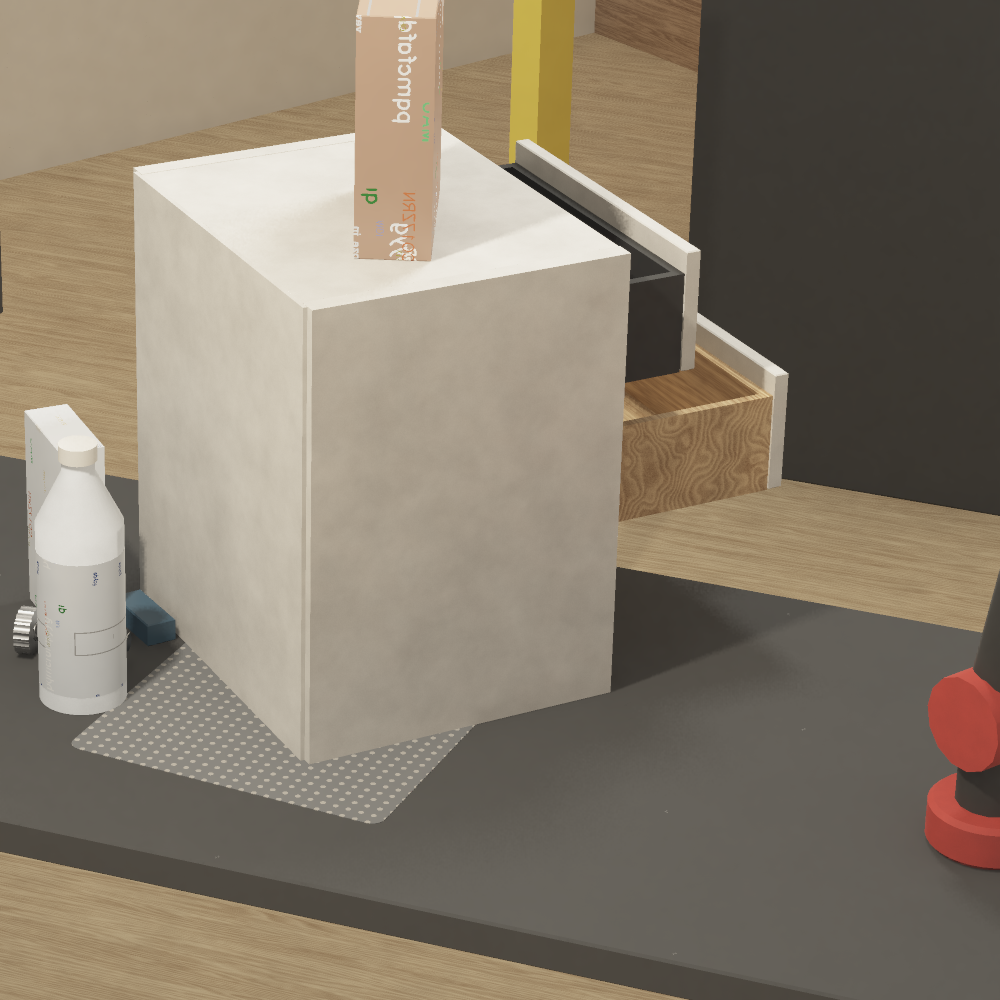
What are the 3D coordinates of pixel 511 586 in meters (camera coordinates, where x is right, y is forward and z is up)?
(0.009, 2.820, -0.067)

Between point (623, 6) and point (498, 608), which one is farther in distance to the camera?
point (623, 6)

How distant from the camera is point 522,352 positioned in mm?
2737

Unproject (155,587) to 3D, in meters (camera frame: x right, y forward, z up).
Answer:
(-0.282, 3.002, -0.072)

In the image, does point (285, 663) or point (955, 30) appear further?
point (955, 30)

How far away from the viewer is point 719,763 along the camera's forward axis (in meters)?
2.81

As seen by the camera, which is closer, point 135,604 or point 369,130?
point 369,130

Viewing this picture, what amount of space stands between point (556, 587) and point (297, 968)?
48.90 inches

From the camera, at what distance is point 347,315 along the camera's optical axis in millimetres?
2648

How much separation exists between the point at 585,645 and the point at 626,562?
6.595 ft

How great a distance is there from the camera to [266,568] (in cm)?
278.7

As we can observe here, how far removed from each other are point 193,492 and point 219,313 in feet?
0.59

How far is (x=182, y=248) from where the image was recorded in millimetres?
2816

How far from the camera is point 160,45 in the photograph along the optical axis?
6.23 metres

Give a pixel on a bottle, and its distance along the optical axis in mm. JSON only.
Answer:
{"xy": [80, 588], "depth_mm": 2805}

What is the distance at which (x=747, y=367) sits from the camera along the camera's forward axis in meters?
2.93

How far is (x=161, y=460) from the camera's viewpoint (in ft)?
9.64

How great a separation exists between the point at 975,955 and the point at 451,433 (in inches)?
21.53
